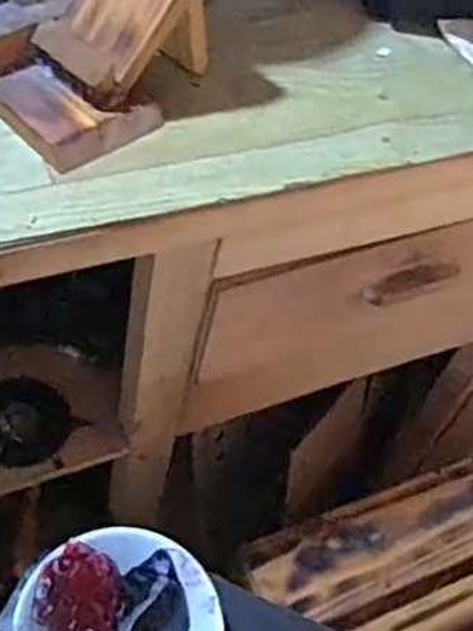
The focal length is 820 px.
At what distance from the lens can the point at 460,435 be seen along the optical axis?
109.7cm

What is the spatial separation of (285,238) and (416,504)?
0.416 meters

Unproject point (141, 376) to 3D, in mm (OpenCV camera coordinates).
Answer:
(-83, 53, 714)

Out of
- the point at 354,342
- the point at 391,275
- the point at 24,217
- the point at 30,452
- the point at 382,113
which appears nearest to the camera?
the point at 24,217

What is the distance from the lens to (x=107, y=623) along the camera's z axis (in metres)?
0.628

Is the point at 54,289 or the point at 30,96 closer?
the point at 30,96

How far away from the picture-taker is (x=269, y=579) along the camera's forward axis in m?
0.837

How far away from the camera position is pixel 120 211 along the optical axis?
55.3cm

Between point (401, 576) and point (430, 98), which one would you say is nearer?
point (430, 98)

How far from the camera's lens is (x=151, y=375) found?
2.351ft

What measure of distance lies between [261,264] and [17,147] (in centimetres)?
21.1

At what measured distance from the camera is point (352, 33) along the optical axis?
0.730m

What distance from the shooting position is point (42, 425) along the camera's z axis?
824mm

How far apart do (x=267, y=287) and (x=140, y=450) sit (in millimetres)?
239

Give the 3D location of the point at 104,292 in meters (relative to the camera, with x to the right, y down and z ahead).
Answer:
(-0.134, -0.024, 0.829)

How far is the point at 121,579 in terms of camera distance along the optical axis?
65.2 cm

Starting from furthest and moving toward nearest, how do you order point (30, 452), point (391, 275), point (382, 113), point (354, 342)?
point (354, 342)
point (30, 452)
point (391, 275)
point (382, 113)

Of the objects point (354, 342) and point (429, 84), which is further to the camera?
point (354, 342)

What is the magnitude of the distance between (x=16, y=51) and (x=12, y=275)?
0.579 ft

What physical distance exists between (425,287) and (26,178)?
389 millimetres

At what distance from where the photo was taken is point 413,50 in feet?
2.386

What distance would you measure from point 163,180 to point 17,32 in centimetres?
15.6

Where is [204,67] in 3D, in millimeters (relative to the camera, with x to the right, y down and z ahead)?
(-26, -200, 653)
